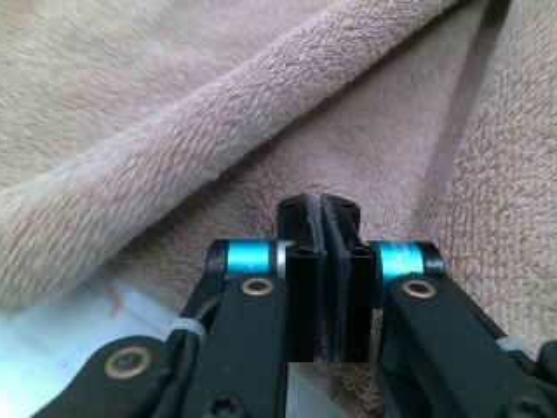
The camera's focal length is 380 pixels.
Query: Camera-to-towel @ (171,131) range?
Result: 10.6 cm
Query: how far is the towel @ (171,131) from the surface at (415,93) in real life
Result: 10.2 cm
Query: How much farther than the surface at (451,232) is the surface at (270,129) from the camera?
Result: 2.1 cm
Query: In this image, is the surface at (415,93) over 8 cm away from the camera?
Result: Yes
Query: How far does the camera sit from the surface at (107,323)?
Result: 10.9 cm
